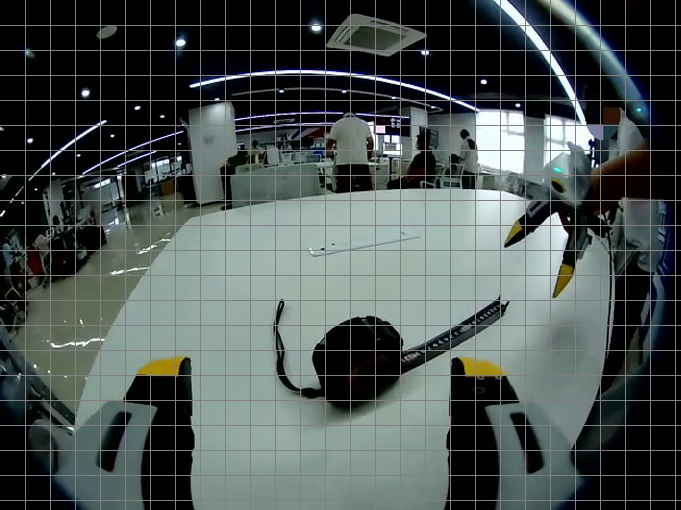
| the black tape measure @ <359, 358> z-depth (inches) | 7 |
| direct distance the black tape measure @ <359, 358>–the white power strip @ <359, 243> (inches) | 16 |
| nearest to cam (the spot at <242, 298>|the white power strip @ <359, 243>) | spot at <242, 298> |
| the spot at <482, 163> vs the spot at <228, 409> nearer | spot at <228, 409> |
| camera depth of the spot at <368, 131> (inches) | 103 |
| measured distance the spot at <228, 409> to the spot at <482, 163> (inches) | 267 |
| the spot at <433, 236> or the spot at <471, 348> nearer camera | spot at <471, 348> |
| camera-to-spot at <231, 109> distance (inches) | 163 |
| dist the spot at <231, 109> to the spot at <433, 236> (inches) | 227 |
